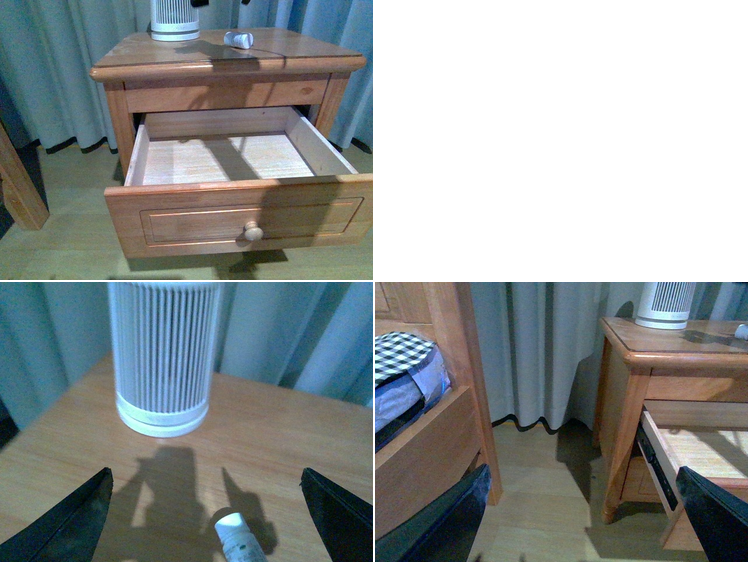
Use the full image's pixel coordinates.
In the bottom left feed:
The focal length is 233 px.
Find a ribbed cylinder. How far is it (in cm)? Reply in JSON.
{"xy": [163, 358], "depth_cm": 21.6}
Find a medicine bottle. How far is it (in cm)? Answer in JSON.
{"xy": [235, 538], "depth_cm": 17.4}
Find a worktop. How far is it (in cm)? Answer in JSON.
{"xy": [291, 428], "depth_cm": 31.0}
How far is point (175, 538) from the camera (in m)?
0.19
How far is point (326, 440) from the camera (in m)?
0.30
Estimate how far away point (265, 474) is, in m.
0.24
